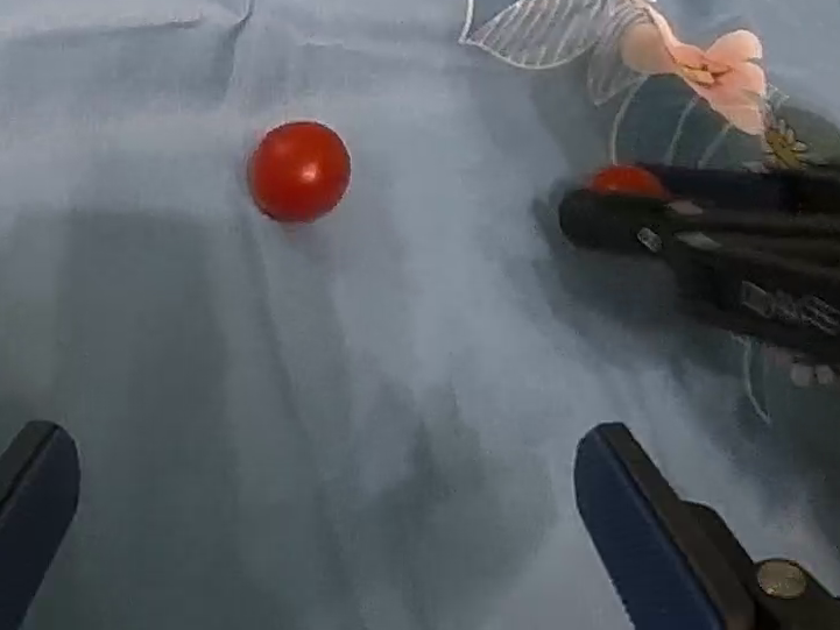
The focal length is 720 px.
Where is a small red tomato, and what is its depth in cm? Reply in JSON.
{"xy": [297, 165], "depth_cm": 18.9}
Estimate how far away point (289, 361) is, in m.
0.18
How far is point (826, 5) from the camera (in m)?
0.50
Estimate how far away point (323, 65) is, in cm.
21.9
